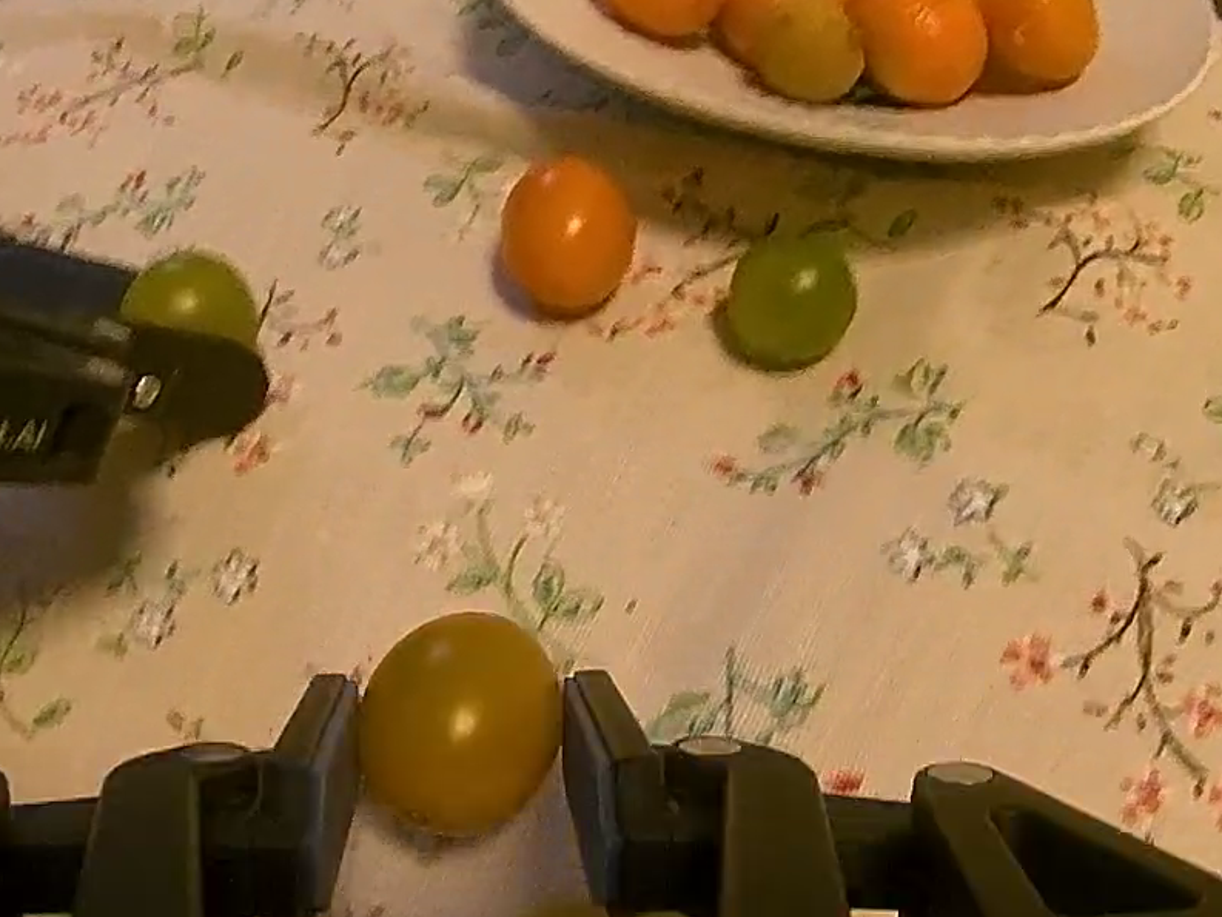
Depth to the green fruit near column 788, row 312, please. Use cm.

22.9 cm

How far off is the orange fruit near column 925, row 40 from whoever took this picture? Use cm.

25.6 cm

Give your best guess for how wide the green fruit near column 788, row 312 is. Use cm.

2.8 cm

